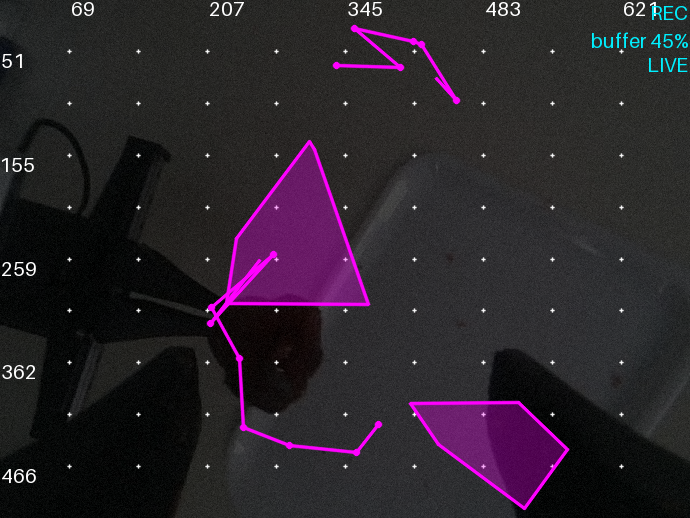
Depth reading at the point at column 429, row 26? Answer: Roughly 37.5 cm.
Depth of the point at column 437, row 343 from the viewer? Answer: Maybe 29.7 cm.
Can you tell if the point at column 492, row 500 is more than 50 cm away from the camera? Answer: no
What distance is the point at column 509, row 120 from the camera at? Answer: Close to 31.3 cm.
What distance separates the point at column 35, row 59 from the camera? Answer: Roughly 92.2 cm from the viewpoint.
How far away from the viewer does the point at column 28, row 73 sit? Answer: It's 92.1 cm away.
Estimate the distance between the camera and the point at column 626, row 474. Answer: 7.1 cm or so.
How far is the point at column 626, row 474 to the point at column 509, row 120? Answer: About 26.9 cm.
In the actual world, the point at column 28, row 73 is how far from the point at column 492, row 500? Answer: Looks like 99.0 cm.
